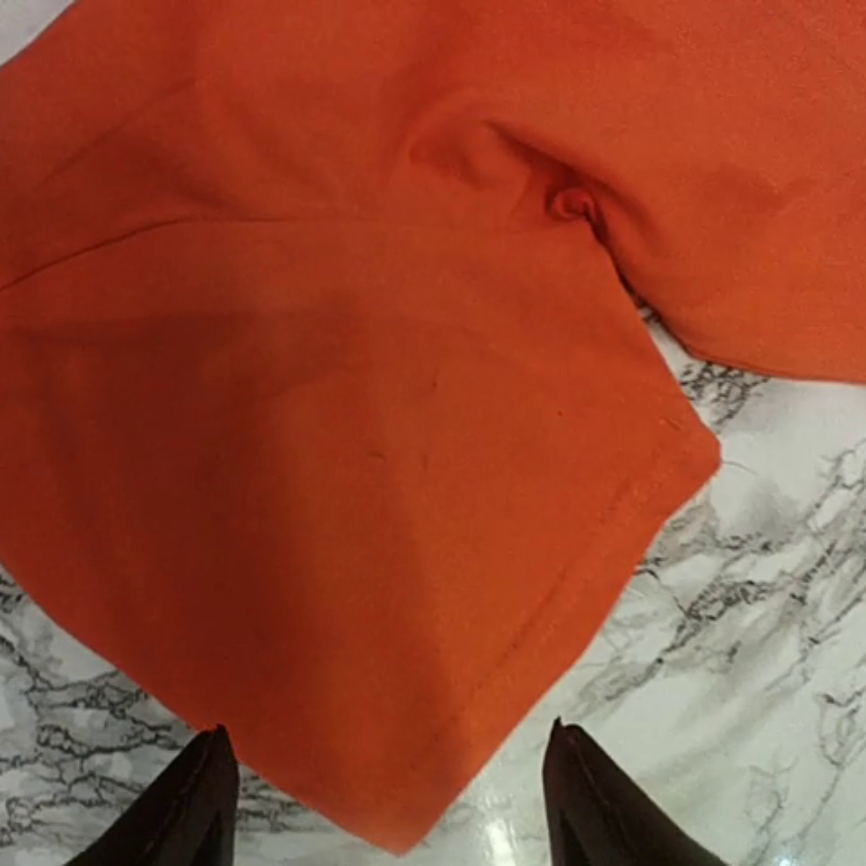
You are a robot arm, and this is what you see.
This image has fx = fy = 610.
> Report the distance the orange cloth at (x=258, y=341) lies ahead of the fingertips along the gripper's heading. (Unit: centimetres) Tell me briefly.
8.2 cm more.
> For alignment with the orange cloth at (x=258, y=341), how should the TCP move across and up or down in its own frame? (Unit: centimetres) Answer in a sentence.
You'd move 3.2 cm left and 4.9 cm up.
